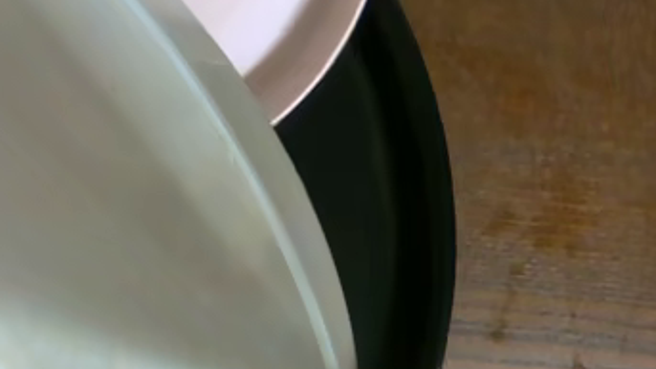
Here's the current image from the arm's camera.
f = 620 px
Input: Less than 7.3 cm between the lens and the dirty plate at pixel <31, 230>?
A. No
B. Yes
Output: A.
